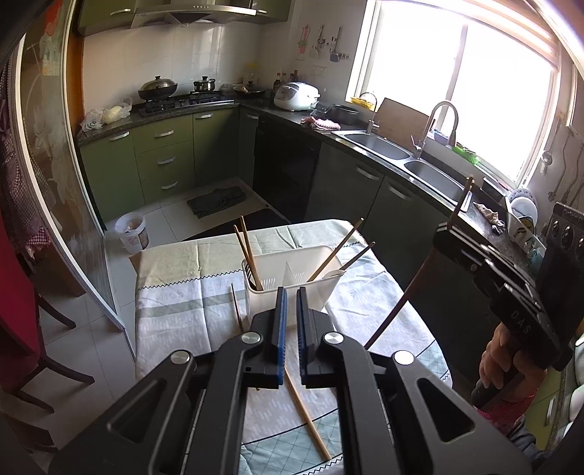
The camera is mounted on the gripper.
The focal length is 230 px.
**Question:** Tell me whether the white spoon at 334,272 is closer to the camera than the cloth-covered bench at 175,292. Return a boolean.
**Answer:** True

**Question:** the white plastic divided utensil holder at 292,274 vs pixel 191,157, which is further away
**Answer:** Pixel 191,157.

**Question:** Which sits closer to the camera, pixel 310,377 or pixel 357,153, in this frame?
**Answer:** Pixel 310,377.

**Question:** Pixel 115,337 is how far from the camera? In millimetres, please.
**Answer:** About 865 millimeters.

**Question:** For pixel 217,77 and pixel 392,65, whose distance to the camera is larger?
**Answer:** Pixel 217,77.

**Question:** Estimate the distance that separates pixel 364,264 and the cloth-covered bench at 175,292. In millimetres, please.
**Answer:** About 463 millimeters.

